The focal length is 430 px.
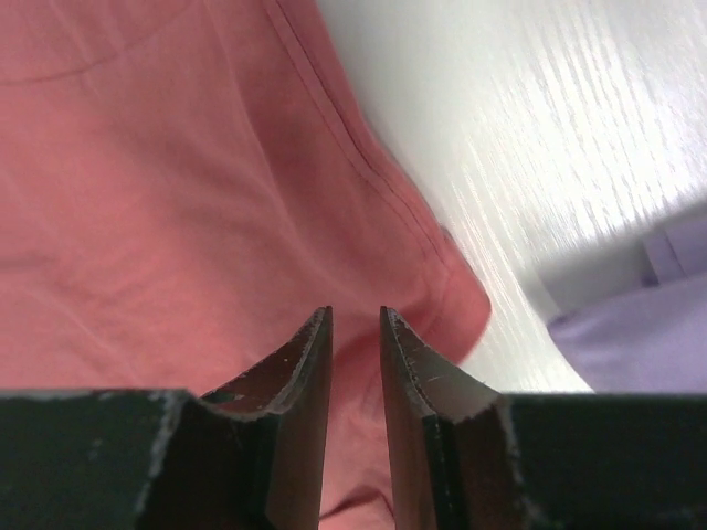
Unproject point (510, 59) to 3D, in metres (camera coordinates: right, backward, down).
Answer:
(0.055, -0.148, -0.070)

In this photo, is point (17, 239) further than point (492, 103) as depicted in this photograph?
Yes

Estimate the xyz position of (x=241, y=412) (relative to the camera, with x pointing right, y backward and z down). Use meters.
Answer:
(-0.017, -0.064, 0.023)

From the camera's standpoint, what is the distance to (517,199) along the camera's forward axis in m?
0.164

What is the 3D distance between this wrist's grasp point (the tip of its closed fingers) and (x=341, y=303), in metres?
0.052

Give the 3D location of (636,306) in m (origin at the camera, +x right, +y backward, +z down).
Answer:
(0.095, -0.140, 0.015)

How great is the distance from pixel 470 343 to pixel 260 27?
158 millimetres

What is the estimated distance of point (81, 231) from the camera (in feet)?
0.747

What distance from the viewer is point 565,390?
19.3cm

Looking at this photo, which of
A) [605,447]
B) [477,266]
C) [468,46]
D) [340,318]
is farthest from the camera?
[340,318]

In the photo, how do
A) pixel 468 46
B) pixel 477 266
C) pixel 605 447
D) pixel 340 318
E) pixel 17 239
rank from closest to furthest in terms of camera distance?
pixel 605 447
pixel 468 46
pixel 477 266
pixel 340 318
pixel 17 239

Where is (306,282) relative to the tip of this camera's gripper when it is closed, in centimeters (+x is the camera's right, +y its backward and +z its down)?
(-2.1, -5.2, -0.7)

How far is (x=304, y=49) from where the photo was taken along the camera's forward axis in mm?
165

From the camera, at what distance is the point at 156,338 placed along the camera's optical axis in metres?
0.244

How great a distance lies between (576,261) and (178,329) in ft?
0.663

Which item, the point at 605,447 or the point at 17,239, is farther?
the point at 17,239

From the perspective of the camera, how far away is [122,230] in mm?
220

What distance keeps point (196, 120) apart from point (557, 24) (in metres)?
0.146

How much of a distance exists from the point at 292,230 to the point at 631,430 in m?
0.171

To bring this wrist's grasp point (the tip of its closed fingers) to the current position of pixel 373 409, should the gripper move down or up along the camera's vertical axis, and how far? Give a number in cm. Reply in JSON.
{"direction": "down", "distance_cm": 6.1}

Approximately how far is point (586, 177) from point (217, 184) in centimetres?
15.3

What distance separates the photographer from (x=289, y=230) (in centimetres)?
19.3

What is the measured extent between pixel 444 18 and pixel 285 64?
6.3 centimetres

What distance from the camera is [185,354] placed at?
24.4cm

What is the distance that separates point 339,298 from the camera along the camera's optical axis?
0.200m

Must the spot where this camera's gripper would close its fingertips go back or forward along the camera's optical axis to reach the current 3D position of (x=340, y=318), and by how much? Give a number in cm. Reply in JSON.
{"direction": "forward", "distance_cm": 5.5}

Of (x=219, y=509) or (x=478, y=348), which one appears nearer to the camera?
(x=219, y=509)
